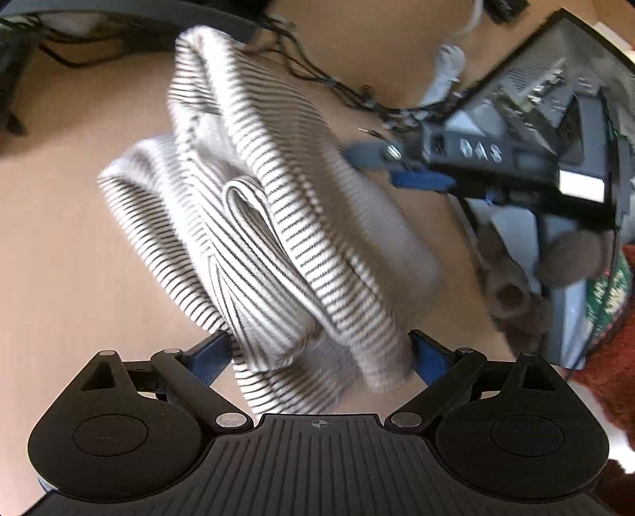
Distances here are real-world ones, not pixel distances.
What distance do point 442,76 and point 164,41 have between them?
0.435 m

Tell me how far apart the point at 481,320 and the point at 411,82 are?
402 millimetres

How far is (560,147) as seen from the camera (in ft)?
0.939

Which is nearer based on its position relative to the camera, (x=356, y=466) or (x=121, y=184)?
(x=356, y=466)

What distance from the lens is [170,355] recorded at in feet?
0.273

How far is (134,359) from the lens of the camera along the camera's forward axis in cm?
12.3

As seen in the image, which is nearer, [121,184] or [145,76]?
[121,184]

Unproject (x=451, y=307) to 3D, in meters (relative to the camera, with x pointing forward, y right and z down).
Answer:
(0.323, 0.146, 0.067)

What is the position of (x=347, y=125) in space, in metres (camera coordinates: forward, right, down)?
(0.398, 0.025, -0.185)

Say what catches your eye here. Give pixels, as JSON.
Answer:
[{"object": "wooden desk", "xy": [72, 246]}, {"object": "striped shirt", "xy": [274, 222]}]

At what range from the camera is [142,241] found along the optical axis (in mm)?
131

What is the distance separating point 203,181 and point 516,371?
0.149 metres

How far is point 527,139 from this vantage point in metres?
0.334

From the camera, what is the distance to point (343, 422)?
0.189 feet

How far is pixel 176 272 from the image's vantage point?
132 millimetres

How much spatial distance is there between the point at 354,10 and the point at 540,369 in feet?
1.434

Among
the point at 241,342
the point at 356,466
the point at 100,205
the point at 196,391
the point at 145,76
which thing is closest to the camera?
the point at 356,466

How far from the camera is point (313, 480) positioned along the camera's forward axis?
40mm
